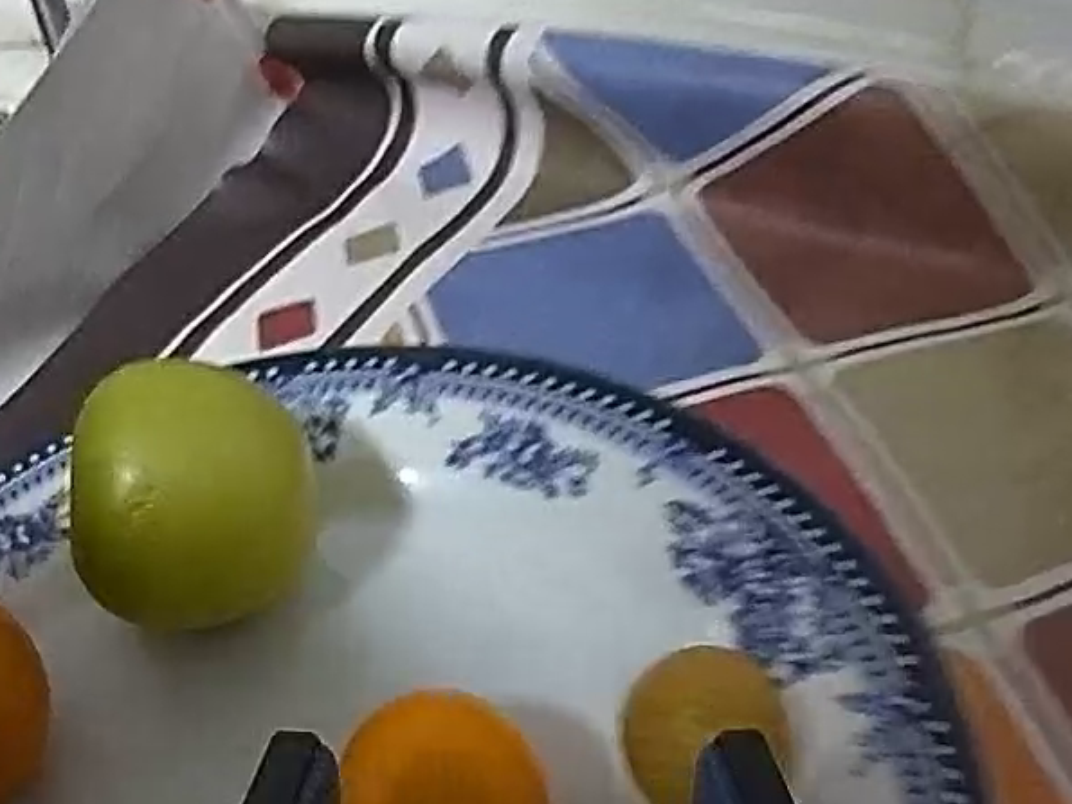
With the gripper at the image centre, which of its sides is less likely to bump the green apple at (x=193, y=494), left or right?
Right
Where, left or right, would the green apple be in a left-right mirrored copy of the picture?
Right
